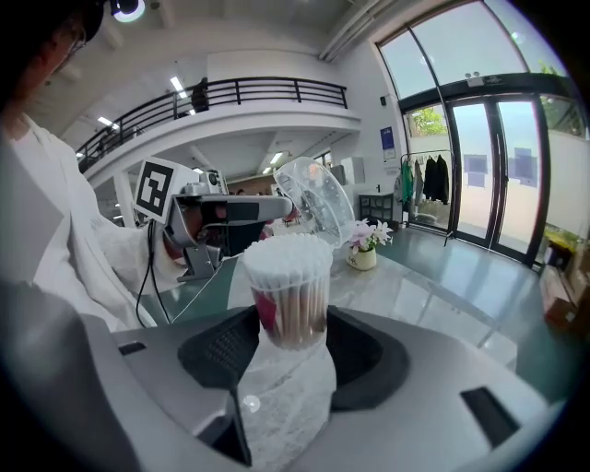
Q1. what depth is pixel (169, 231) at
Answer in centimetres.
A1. The depth of pixel (169, 231) is 12.0 centimetres.

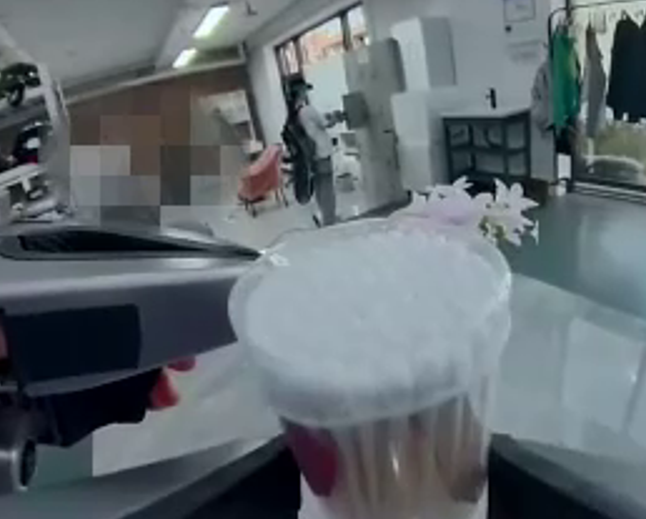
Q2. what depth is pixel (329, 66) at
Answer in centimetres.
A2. The depth of pixel (329, 66) is 512.0 centimetres.

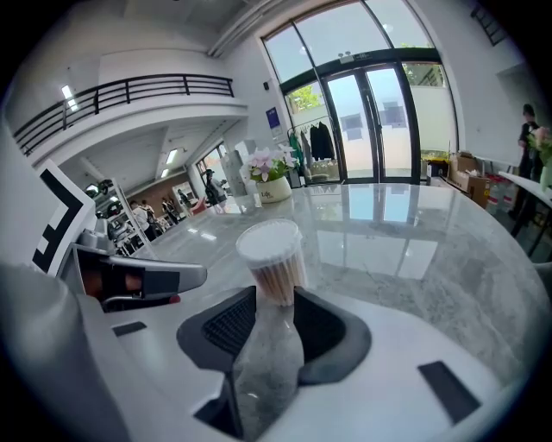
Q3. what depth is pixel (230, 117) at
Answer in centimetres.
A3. The depth of pixel (230, 117) is 259.2 centimetres.

